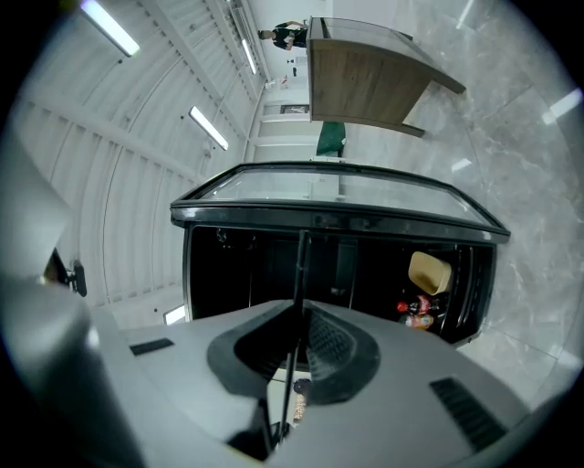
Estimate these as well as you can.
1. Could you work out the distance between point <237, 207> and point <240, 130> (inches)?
Estimated: 162.3 inches.
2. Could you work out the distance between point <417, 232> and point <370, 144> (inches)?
Estimated: 71.4 inches.
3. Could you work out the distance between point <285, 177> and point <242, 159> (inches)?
Estimated: 147.3 inches.
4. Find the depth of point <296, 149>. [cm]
Somewhere near 342.7 centimetres.
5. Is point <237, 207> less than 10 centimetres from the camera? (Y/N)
N
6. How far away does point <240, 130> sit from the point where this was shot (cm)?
I'd say 302.2 centimetres.
